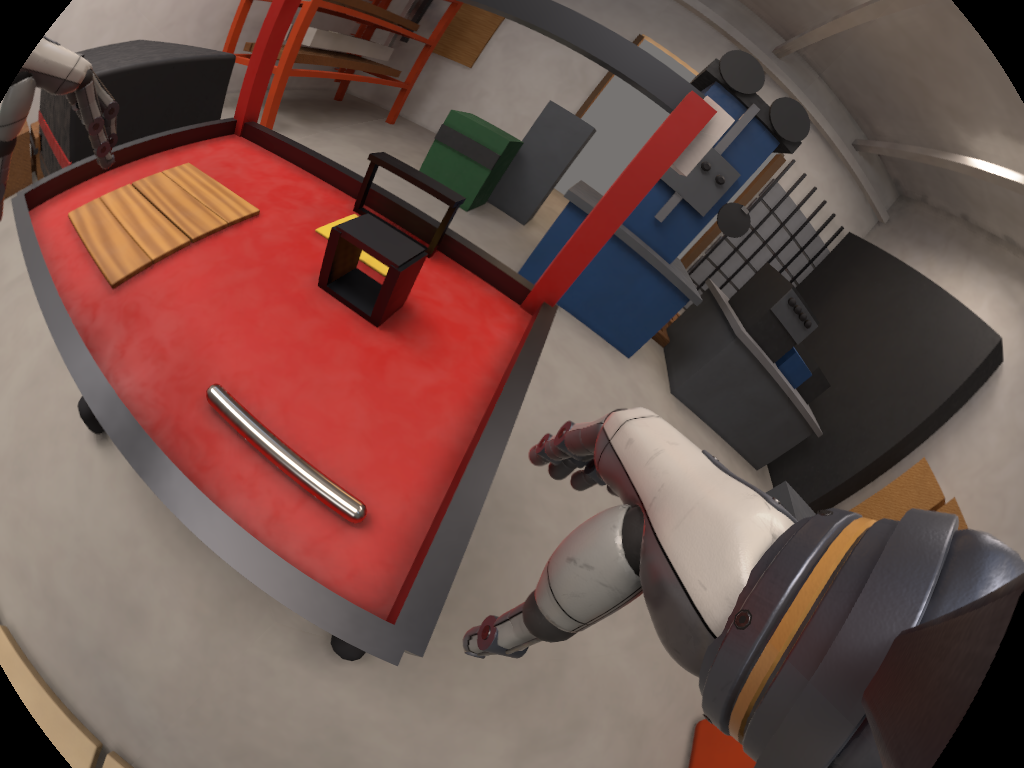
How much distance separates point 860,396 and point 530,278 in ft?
12.067

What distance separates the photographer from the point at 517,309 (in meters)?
0.652

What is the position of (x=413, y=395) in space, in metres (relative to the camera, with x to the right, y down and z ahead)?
(-0.116, 0.014, 0.405)

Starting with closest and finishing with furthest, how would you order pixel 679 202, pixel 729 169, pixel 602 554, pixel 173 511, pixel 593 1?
pixel 602 554 → pixel 173 511 → pixel 729 169 → pixel 679 202 → pixel 593 1

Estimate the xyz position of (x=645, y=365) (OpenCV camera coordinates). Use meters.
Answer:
(1.121, -0.155, 2.810)

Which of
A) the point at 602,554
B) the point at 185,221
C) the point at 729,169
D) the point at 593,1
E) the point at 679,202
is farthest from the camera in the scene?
the point at 593,1

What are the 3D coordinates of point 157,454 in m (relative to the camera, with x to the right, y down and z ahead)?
(-0.278, 0.055, 0.171)

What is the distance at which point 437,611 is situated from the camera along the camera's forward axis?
0.234 m

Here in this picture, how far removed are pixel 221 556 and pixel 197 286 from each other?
0.339m

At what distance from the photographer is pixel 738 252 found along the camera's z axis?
4312 millimetres

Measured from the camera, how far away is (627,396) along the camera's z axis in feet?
7.596

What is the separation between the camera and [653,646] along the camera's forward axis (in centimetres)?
117.5

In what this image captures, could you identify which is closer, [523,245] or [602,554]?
[602,554]

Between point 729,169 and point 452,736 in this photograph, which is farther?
point 729,169

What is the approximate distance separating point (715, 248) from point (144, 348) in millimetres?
5661

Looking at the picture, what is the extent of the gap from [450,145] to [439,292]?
2708 mm

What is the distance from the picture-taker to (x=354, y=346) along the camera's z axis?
0.399m

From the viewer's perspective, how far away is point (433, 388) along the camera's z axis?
1.405 ft

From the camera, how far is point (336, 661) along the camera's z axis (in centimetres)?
66.2

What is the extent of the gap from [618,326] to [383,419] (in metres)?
2.432

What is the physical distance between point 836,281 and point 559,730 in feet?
18.921

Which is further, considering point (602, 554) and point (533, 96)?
point (533, 96)

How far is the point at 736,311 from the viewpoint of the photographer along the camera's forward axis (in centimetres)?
261.7
